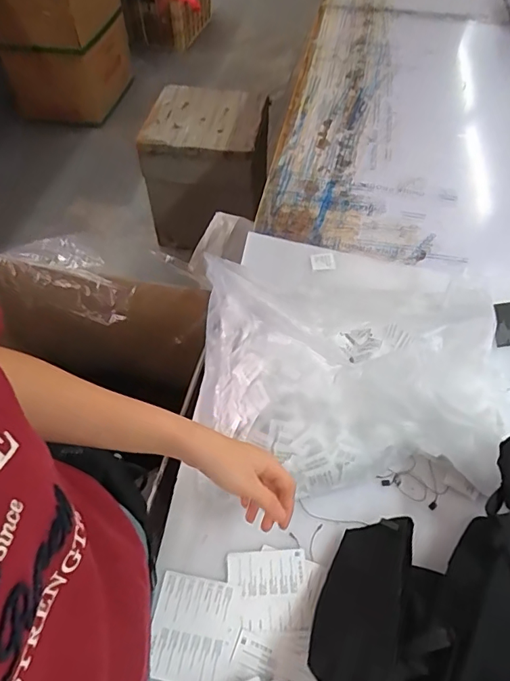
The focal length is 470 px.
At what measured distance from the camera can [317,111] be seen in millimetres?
1139

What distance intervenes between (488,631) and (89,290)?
0.918 metres

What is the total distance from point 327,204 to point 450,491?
586mm

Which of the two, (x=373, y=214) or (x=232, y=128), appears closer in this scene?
(x=373, y=214)

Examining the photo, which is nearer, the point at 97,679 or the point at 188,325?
the point at 97,679

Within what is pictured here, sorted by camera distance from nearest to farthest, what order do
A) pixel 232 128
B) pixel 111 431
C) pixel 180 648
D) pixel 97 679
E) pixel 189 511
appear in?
1. pixel 97 679
2. pixel 111 431
3. pixel 180 648
4. pixel 189 511
5. pixel 232 128

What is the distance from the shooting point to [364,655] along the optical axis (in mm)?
436

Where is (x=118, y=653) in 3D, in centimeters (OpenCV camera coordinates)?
(-9.4, 21.6, 32.7)

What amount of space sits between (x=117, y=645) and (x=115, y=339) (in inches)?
34.12

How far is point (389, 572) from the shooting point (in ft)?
1.604

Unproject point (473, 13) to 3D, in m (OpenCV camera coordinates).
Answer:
(0.733, -1.097, 1.594)

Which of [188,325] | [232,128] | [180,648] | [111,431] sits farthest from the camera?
[232,128]

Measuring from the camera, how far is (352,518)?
1.892 feet

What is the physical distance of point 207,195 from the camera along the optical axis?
161.5cm

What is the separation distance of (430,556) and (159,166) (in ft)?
4.754

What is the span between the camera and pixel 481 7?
1.587m

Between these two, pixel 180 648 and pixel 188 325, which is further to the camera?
pixel 188 325

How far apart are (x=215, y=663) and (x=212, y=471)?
0.693 feet

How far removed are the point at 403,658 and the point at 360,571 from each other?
0.087m

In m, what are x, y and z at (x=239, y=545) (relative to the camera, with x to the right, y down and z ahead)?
(-0.018, 0.240, 0.555)

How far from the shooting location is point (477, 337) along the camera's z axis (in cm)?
65.5

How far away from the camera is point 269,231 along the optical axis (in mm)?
881

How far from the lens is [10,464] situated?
231 mm
